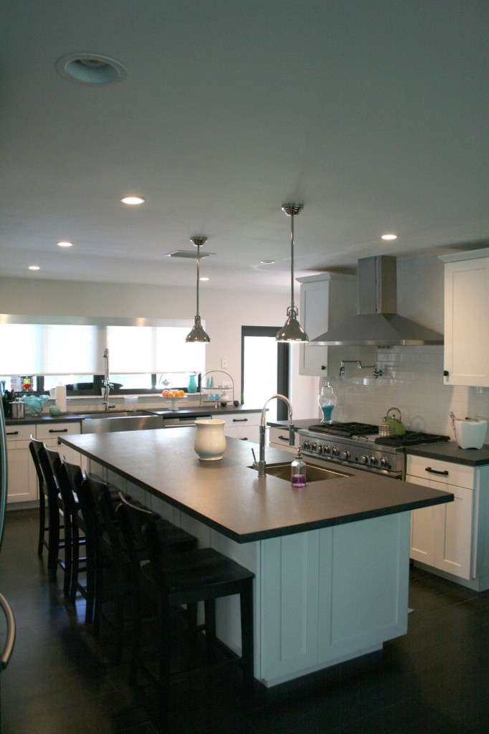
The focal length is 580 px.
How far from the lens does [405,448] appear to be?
433 cm

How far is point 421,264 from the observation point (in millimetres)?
5000

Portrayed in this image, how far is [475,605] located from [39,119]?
3.64 meters

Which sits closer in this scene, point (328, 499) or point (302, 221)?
point (328, 499)

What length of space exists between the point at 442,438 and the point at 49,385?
431 cm

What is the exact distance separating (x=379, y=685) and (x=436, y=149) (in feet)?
7.92

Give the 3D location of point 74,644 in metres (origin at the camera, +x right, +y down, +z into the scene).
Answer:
(-0.91, 1.49, 3.09)

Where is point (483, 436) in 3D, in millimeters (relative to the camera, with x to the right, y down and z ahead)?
(1768, 517, 4262)

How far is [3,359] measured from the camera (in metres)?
6.34

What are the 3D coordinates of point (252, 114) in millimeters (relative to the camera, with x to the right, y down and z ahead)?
(29, -883, 2014)

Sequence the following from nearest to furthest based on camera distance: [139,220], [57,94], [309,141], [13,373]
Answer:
[57,94], [309,141], [139,220], [13,373]

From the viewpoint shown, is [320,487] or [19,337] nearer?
[320,487]

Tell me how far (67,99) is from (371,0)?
104 centimetres

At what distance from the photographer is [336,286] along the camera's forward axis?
18.6 feet

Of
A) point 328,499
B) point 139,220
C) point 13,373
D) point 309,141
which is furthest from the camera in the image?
point 13,373

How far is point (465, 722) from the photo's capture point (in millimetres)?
2439

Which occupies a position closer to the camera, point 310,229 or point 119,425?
point 310,229

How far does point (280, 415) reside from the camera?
8367 millimetres

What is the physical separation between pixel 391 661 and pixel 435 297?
9.86 ft

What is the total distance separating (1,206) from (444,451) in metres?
3.30

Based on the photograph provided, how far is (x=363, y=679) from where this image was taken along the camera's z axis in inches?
109

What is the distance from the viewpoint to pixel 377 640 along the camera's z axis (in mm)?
2865

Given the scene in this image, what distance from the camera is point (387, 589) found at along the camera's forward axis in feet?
9.48
